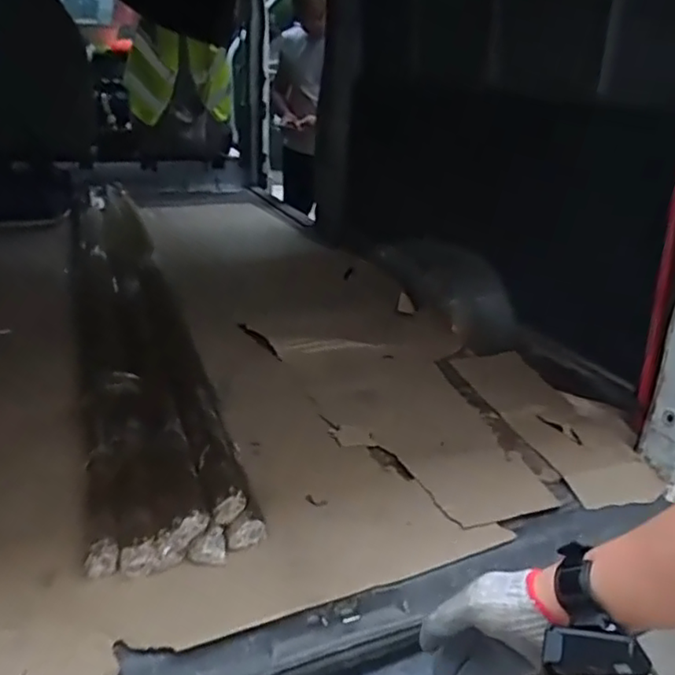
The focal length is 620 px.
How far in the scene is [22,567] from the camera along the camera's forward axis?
0.829 meters

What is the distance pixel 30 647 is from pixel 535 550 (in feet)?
2.364

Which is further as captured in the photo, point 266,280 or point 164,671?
point 266,280

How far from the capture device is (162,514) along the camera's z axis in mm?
918

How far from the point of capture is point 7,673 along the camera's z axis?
716mm

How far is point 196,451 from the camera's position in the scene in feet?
3.385

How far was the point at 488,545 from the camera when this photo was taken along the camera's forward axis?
976 mm

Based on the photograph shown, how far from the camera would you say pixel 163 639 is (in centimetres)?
81.0

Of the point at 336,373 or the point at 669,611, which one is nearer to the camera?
the point at 669,611

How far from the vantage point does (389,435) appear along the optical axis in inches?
47.06

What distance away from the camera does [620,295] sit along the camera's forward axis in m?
1.637

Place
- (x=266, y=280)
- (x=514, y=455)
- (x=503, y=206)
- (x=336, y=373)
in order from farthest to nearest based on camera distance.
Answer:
(x=266, y=280), (x=503, y=206), (x=336, y=373), (x=514, y=455)

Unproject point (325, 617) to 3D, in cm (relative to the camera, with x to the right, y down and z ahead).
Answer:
(-1.6, 37.8, 84.2)

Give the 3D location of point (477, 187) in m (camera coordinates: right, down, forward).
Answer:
(0.373, -0.401, 1.669)

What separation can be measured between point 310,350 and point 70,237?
126.1 cm

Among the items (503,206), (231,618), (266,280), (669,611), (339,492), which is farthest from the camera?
(266,280)

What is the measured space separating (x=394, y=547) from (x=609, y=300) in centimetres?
104.2

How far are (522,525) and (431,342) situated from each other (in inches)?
27.48

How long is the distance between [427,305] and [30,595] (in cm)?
120.9

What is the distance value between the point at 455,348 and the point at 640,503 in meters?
0.661

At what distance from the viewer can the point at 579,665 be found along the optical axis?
49.0cm

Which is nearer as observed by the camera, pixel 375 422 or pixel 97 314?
pixel 375 422

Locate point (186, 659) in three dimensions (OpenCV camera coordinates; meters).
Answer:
(-0.188, 0.399, 0.774)
